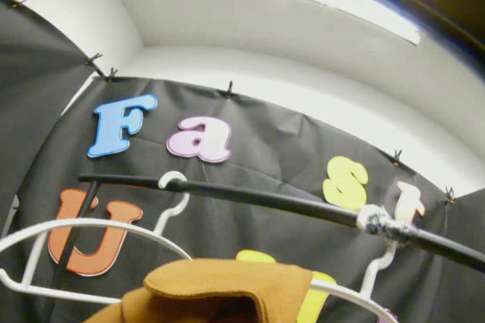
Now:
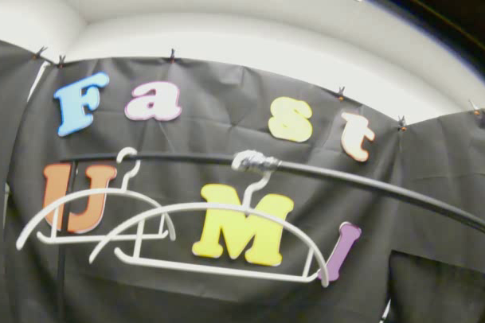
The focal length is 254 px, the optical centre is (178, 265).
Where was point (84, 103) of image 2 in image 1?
[125, 124]
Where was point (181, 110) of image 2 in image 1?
[229, 153]
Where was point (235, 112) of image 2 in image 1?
[288, 167]
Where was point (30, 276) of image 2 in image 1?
[15, 310]
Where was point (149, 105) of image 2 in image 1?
[195, 141]
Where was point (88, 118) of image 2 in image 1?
[125, 143]
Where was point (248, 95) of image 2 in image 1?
[304, 148]
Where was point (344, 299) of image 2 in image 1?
out of view
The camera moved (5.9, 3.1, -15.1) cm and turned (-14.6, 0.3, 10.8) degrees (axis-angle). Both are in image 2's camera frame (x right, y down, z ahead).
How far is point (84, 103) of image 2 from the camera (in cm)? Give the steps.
Same point in image 1: (125, 124)
Lens distortion: too large to triangulate
Depth by eye ≈ 78.0 cm
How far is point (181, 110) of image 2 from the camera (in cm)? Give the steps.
Same point in image 1: (229, 153)
Lens distortion: too large to triangulate
Depth by eye ≈ 76.8 cm
